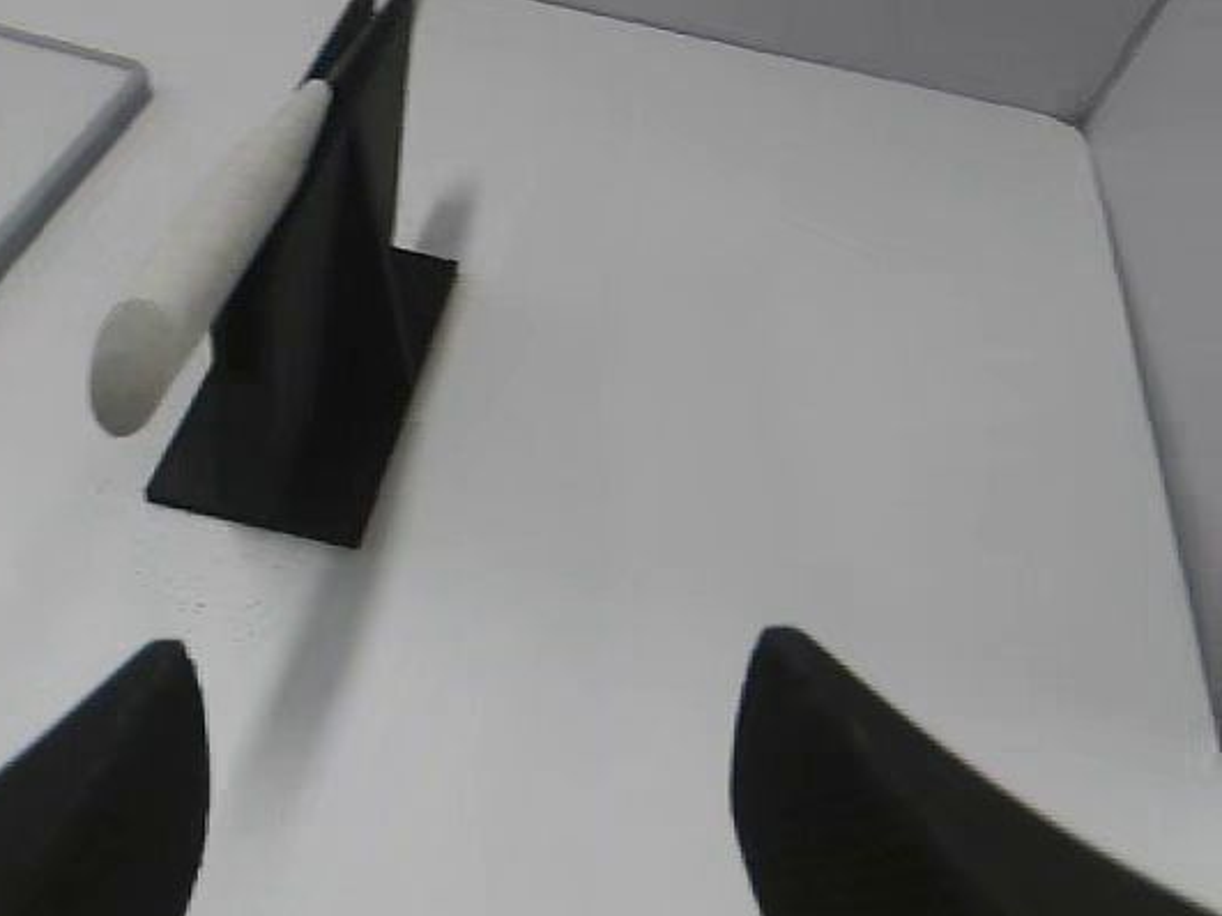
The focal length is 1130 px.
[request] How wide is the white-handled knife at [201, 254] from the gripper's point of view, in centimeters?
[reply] 2.1
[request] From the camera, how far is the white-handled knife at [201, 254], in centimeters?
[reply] 26.8
